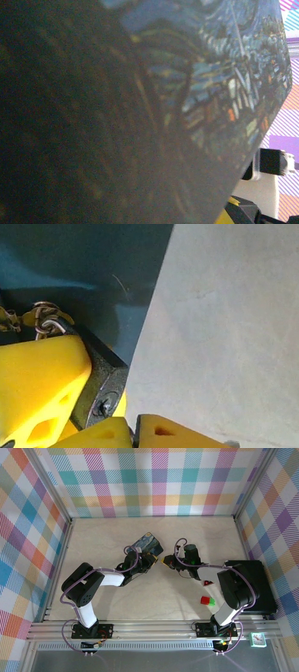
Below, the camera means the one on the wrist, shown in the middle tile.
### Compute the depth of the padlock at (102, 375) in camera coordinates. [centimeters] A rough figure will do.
11

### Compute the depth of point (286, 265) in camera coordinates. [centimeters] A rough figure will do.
16

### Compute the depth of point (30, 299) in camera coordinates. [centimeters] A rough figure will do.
12

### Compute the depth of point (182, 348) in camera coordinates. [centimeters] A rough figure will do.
22

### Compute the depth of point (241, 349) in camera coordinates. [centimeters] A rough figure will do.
18

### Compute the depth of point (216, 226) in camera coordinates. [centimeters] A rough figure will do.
19

